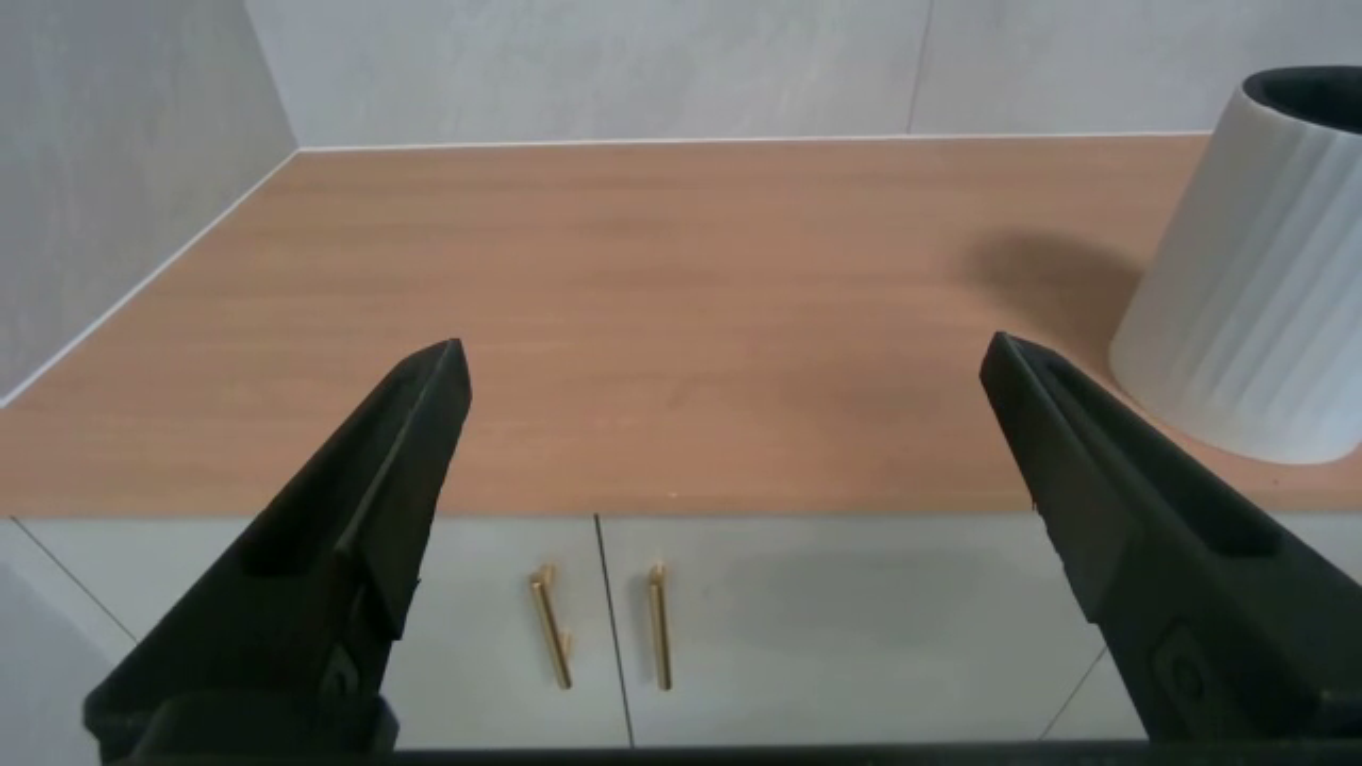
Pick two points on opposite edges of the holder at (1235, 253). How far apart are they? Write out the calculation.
True span ≈ 22.5 cm
Edges: (1235, 94), (1235, 454)
Span in pixels = 454 - 94 = 360 px
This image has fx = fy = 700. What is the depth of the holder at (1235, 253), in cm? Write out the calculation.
Distance = focal length × true span / span in pixels = 700 × 22.5 / 360 = 43.8 cm
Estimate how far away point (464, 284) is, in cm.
63.2
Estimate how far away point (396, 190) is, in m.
0.802
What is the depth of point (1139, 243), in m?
0.679
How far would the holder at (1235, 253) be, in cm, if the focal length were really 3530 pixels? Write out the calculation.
Distance = focal length × true span / span in pixels = 3530 × 22.5 / 360 = 220.6 cm
